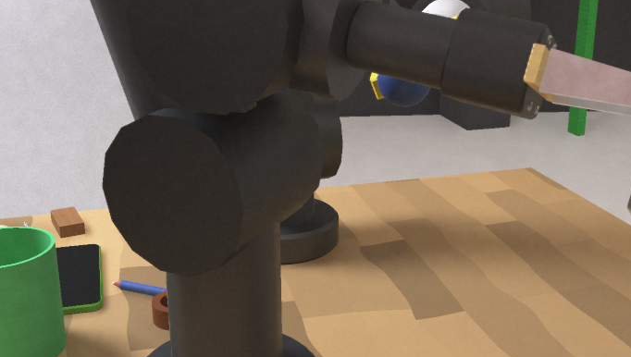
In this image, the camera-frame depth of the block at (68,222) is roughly 954 millimetres.
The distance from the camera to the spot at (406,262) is 881 millimetres.
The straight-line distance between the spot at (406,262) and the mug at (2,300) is 422 millimetres.
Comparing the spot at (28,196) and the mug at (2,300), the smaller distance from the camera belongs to the mug at (2,300).
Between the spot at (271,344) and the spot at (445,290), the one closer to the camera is the spot at (271,344).
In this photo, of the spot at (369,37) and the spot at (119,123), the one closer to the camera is the spot at (369,37).
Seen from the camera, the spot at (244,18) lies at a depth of 445 millimetres.
